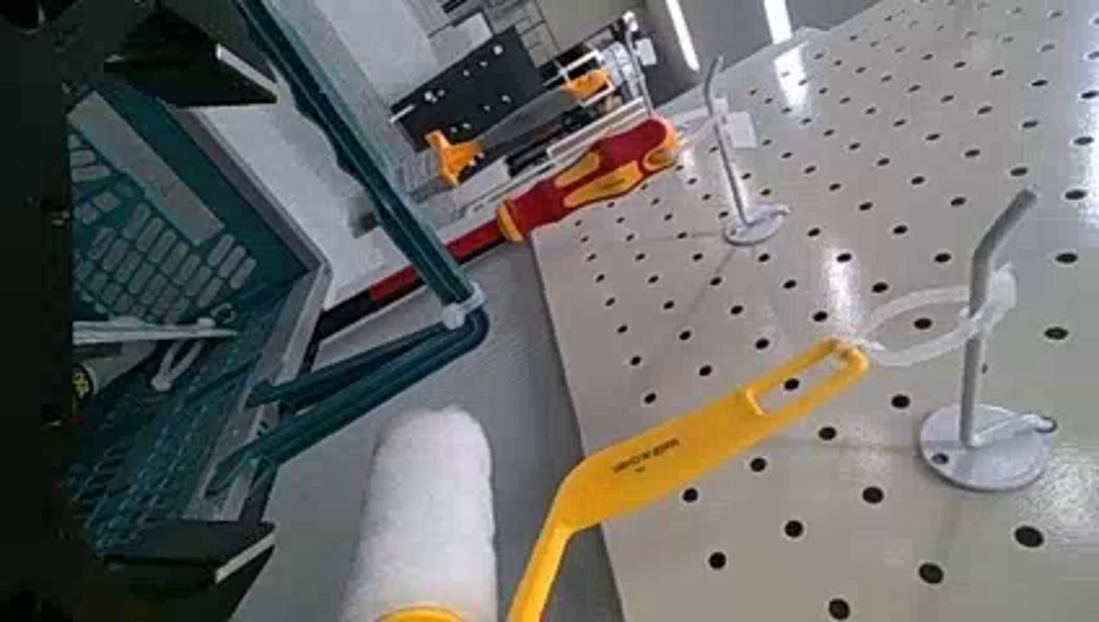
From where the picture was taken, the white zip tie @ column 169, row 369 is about 13.3 in away.
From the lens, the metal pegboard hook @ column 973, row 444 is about 7.2 in away.
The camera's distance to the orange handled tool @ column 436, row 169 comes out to 17.4 in.
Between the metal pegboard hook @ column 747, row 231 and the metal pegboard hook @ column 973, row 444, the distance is 6.7 in.
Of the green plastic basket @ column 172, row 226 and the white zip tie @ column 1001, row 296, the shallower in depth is the white zip tie.
